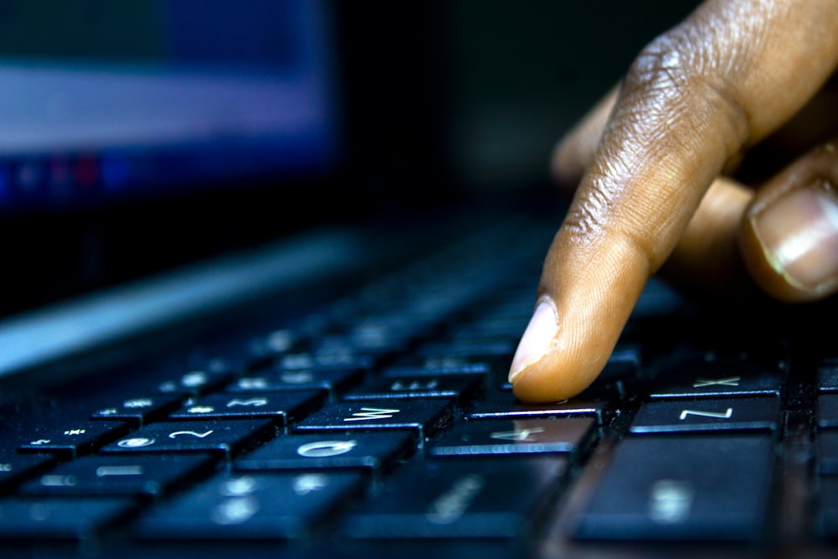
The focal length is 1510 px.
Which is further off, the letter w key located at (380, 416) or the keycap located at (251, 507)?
the letter w key

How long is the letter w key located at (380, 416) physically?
about 17 mm

